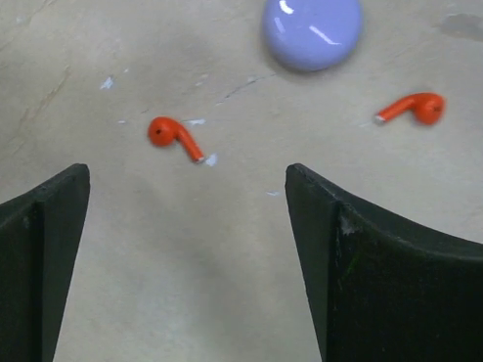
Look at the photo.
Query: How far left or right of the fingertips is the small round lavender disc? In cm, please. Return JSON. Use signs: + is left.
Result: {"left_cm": -6.2}
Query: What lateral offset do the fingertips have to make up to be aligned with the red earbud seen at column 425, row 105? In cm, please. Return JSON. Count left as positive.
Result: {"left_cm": -11.9}
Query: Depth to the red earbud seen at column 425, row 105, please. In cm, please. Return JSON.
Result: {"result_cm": 19.1}
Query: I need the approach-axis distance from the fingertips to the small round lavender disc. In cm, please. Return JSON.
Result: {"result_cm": 8.1}
